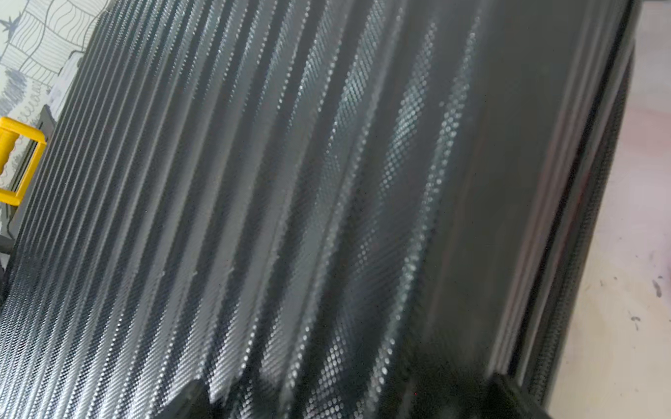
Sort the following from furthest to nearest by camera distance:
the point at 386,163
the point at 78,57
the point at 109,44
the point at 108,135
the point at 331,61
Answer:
the point at 78,57 > the point at 109,44 > the point at 108,135 > the point at 331,61 > the point at 386,163

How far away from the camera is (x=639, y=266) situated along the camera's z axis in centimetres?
20.7

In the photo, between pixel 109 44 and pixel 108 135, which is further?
pixel 109 44

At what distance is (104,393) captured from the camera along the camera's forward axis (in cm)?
14.7

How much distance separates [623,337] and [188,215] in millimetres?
261

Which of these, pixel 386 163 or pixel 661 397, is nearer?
pixel 386 163

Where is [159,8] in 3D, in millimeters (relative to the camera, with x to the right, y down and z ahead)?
(-117, -124, 222)

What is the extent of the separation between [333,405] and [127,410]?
0.105 metres

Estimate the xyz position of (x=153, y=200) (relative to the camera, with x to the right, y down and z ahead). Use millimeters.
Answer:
(-87, -4, 160)

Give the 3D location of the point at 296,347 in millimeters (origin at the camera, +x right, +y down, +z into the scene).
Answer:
(-10, 32, 83)

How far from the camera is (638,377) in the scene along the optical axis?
0.639ft

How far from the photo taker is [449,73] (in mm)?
80

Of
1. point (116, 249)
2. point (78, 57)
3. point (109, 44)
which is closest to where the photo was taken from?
point (116, 249)

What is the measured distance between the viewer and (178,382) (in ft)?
0.378

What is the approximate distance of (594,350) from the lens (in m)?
0.210

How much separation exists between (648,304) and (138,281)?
28.9 cm

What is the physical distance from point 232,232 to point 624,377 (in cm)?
24.6

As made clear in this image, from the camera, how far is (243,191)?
117mm

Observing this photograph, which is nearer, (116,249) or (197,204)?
(197,204)

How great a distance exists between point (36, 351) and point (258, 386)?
218 mm

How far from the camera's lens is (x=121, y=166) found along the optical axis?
0.642 ft

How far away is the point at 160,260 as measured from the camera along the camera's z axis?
0.470 feet
